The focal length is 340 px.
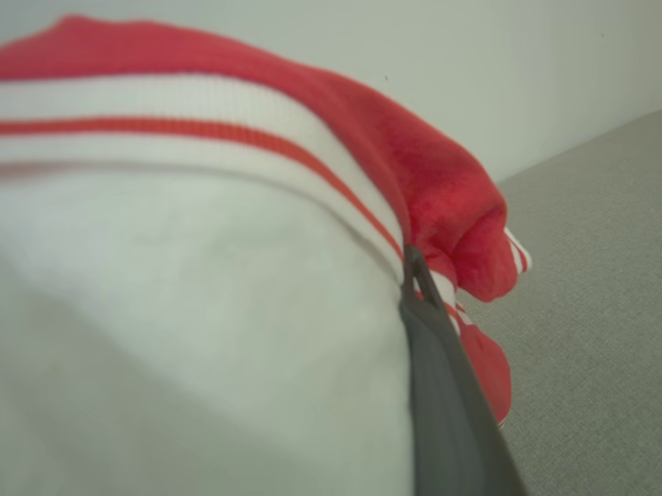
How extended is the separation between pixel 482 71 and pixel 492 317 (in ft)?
1.465

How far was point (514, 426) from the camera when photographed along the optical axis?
24.6 cm

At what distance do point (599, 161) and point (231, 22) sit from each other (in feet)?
1.930

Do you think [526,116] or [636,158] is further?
[526,116]

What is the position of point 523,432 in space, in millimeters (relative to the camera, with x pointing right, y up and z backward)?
(148, -143, -241)

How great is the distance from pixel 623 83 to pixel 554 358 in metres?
0.719

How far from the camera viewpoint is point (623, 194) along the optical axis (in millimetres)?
422

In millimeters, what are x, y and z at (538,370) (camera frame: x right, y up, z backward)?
(183, -109, -276)

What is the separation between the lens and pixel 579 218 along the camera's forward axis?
40.9 centimetres

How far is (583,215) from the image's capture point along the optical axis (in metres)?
0.414

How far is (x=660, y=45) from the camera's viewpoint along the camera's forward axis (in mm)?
618

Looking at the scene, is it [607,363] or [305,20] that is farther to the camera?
[305,20]

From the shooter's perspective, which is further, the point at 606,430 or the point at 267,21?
the point at 267,21

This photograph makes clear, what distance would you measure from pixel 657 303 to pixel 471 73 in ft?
1.472

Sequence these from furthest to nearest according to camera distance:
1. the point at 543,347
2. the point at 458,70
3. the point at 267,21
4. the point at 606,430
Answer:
the point at 458,70, the point at 267,21, the point at 543,347, the point at 606,430

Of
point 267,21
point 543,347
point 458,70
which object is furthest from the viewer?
point 458,70

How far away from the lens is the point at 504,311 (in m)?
0.336

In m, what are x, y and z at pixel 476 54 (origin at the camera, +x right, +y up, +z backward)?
(0.243, 0.327, -0.533)

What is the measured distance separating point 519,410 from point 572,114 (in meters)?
0.661

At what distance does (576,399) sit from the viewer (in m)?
0.247

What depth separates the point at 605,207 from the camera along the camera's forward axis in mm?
411

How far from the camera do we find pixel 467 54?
0.528 meters

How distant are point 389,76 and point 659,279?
0.445 meters
